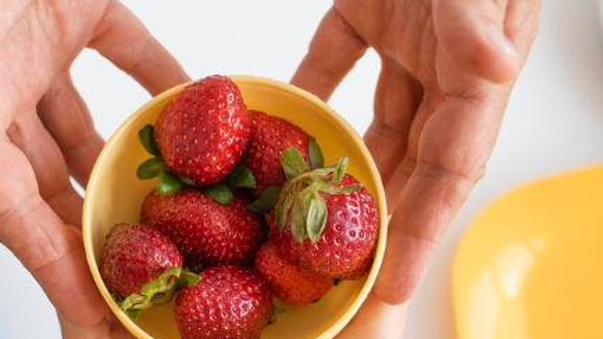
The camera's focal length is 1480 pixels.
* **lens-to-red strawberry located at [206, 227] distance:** 52.7 centimetres
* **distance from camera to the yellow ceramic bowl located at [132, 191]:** 56.9 centimetres
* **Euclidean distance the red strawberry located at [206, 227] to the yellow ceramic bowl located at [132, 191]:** 5.3 centimetres
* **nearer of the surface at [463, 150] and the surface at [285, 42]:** the surface at [463, 150]
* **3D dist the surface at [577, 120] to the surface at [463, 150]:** 21.3 centimetres
